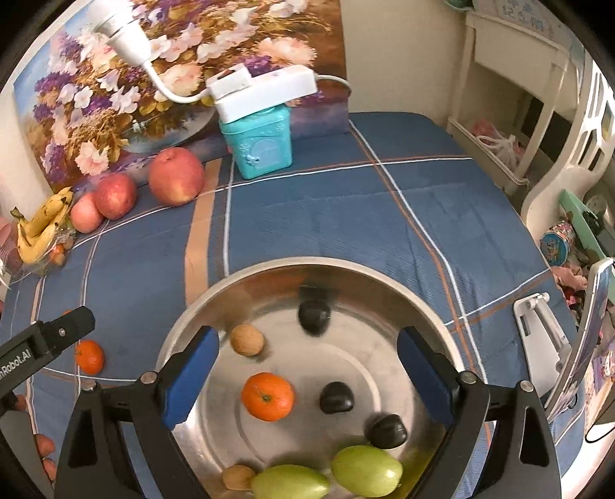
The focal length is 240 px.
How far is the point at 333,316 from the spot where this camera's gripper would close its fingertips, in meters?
0.062

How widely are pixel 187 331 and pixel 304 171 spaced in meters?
0.228

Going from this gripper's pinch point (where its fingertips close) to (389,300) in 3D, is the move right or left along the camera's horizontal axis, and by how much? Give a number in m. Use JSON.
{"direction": "right", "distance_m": 0.062}

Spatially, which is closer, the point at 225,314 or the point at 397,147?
the point at 225,314

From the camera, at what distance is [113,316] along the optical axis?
0.199 meters

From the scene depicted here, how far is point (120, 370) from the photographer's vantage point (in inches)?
6.69

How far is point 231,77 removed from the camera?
17.7cm

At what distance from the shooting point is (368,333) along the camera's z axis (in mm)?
178

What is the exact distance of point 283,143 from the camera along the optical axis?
0.261m

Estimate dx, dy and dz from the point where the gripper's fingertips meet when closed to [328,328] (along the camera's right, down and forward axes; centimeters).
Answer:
(1.6, 1.6, 5.5)

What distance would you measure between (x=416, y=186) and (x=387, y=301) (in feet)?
0.562

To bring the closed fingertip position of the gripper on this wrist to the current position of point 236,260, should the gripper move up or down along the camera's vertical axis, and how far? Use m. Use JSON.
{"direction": "up", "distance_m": 0.040}

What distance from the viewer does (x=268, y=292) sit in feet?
0.618

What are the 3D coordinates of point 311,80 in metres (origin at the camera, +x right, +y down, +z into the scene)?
(0.006, -0.205, 0.207)

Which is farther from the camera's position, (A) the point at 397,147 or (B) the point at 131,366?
(A) the point at 397,147

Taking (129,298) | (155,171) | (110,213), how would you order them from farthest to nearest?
1. (110,213)
2. (155,171)
3. (129,298)

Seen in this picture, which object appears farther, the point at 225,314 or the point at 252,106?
the point at 252,106

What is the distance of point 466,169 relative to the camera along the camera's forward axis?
280mm

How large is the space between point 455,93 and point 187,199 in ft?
1.734

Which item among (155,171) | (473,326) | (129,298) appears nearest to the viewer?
(473,326)

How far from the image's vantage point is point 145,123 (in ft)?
0.807

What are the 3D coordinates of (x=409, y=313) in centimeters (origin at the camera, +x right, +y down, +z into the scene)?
(7.7, 3.7, 16.2)

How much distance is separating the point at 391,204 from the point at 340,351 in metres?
0.167

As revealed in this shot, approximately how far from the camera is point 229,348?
7.09 inches

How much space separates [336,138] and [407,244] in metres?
0.211

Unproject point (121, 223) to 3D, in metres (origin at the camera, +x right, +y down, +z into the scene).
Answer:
(-0.282, -0.061, 0.274)

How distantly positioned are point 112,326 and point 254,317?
0.583 ft
